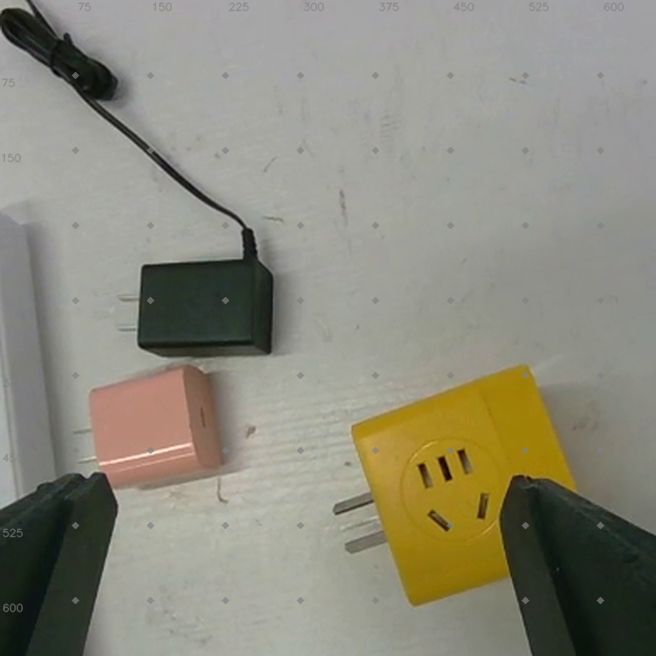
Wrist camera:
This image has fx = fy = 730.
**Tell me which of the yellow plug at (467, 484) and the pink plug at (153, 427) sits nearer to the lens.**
the yellow plug

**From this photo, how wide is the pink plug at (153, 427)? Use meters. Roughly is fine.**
0.05 meters

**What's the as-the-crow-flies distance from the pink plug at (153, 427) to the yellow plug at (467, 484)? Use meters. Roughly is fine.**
0.13 meters

